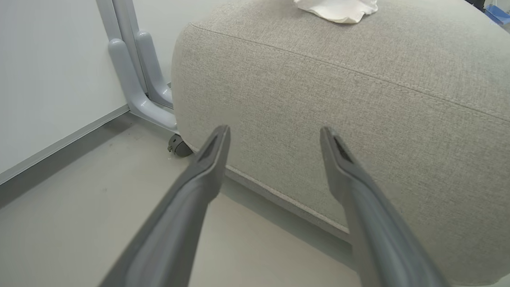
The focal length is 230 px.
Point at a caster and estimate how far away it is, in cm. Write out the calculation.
Location: (175, 149)
Edges: (170, 138), (185, 157)
Apparent span = √((185 − 170)² + (157 − 138)²) = 24 px
Real span ≈ 5.5 cm
Distance from the camera = focal length × real span / apparent span = 230 × 5.5 / 24 = 52.7 cm
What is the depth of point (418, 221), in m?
0.25
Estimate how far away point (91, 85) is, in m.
0.47
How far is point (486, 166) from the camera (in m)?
0.20
